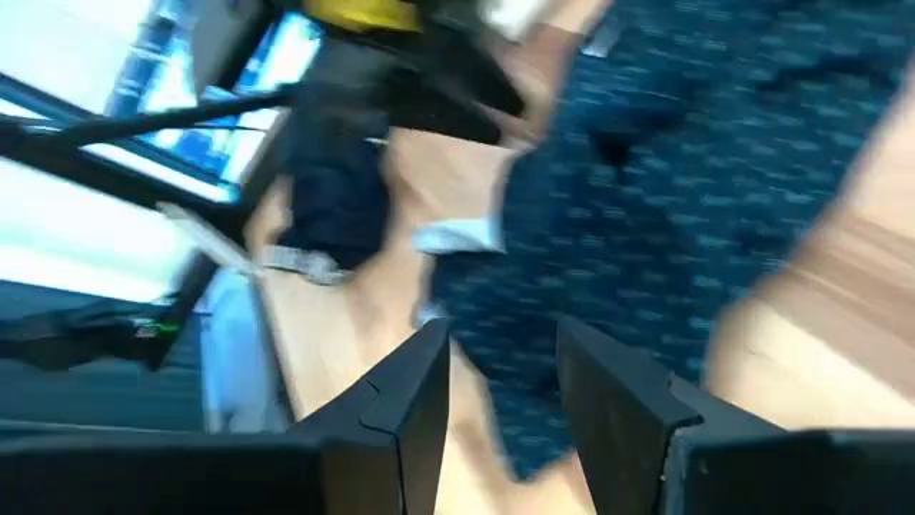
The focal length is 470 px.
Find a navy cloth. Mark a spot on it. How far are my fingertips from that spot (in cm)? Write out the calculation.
Where the fingertips would meet: pixel (508, 338), depth ~ 10.9 cm
Navy cloth: pixel (675, 185), depth ~ 23.3 cm
Ahead = object depth - fingertip depth = 23.3 - 10.9 = 12.4 cm
Right of the fingertips ~ 9.6 cm
Down from the fingertips ~ -5.6 cm
Distance = sqrt(ahead**2 + right**2 + down**2) = sqrt(12.4**2 + 9.6**2 + (-5.6)**2) = 16.7 cm
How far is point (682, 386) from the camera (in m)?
0.070
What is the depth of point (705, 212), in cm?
22.0
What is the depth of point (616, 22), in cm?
30.0
